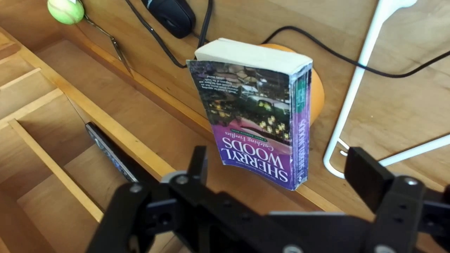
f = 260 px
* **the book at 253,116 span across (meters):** 0.113
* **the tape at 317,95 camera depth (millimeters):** 276
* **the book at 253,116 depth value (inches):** 10.1
